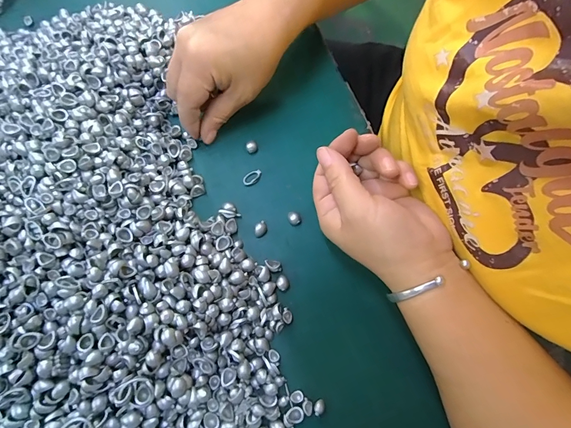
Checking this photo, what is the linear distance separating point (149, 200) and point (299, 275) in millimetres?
135

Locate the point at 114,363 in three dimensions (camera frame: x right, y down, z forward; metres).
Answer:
(-0.116, 0.101, 0.227)

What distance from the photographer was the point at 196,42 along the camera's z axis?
23.7cm

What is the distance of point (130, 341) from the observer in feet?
0.738

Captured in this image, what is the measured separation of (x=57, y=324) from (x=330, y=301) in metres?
0.195

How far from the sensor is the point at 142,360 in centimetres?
22.8

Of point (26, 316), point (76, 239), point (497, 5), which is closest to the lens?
point (497, 5)

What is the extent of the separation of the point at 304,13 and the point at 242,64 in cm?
7.0

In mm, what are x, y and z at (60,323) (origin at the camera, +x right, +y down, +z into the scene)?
(-155, 76, 231)

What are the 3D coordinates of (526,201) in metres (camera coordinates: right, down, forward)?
(0.132, -0.007, 0.191)

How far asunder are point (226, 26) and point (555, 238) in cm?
24.3

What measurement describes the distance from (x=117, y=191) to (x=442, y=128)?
0.783ft

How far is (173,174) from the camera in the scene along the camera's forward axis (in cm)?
29.1

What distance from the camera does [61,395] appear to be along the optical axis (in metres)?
0.218

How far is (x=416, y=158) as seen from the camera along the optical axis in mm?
267

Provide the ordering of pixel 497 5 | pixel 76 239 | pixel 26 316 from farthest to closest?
pixel 76 239 → pixel 26 316 → pixel 497 5

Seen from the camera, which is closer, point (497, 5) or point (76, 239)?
point (497, 5)

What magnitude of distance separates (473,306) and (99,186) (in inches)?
10.74

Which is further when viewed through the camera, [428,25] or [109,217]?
[109,217]

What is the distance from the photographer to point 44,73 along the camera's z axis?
0.951ft

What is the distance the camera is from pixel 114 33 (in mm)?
314

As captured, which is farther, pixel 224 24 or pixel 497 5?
pixel 224 24

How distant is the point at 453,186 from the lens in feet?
0.767
